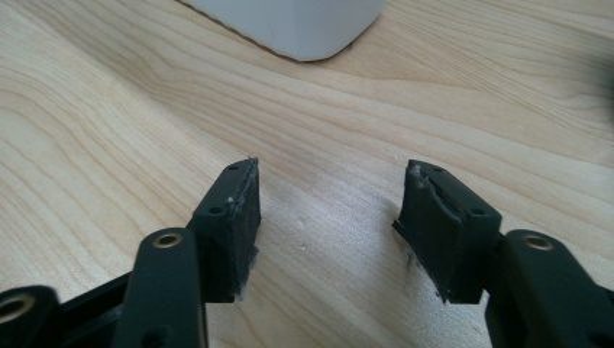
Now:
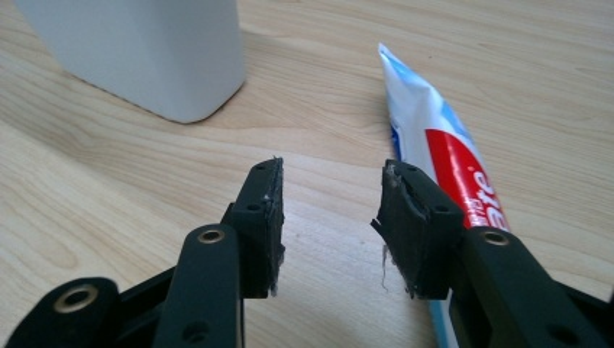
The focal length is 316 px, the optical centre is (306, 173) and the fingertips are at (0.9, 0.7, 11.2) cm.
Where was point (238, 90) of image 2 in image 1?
[371, 24]
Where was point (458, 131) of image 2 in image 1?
out of view
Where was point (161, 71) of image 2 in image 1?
out of view
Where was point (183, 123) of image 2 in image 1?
[296, 61]
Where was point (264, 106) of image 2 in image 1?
[410, 50]
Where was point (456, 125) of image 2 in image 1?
out of view
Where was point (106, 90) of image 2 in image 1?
[192, 6]
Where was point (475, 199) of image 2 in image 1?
out of view
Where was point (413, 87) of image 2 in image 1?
out of view
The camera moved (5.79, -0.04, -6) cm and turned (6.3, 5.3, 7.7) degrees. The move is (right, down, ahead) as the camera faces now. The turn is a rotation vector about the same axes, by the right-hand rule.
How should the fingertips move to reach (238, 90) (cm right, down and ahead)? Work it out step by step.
In image 1: (371, 24)
Lens distortion: small
Without the rotation = (371, 24) rotated by (-6.3, -5.3, -7.7) degrees = (322, 61)
Disparity in x = 322 - 238 = 84 px
Pixels from centre = 322 - 306 = 16 px
Depth = (focal length * move right - pixels from centre * move ahead) / disparity = (316 * 5.79 - 16 * (-6)) / 84 = (1829.64 - (-96)) / 84 = 1925.64 / 84 = 22.9 cm
Right of the camera = (x - centre x) * depth / focal length = (238 - 306) * 22.9 / 316 = -4.9 cm
Down from the camera = (y - centre y) * depth / focal length = (90 - 173) * 22.9 / 316 = -6.0 cm
Offset = (right, down, depth) - fingertips = (-4.9, -6.0, 22.9) - (0.9, 0.7, 11.2) = (-5.8, -6.7, 11.7) cm
Between the fingers? no
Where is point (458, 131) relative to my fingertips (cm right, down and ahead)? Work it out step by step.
In image 1: out of view, so can't triangulate
Depth ≈ 15.3 cm
Right of the camera = (x - centre x) * depth / focal length = (458 - 306) * 15.3 / 316 = 7.4 cm
Down from the camera = (y - centre y) * depth / focal length = (131 - 173) * 15.3 / 316 = -2.0 cm
Offset = (right, down, depth) - fingertips = (7.4, -2.0, 15.3) - (0.9, 0.7, 11.2) = (6.5, -2.7, 4.1) cm
Between the fingers? no
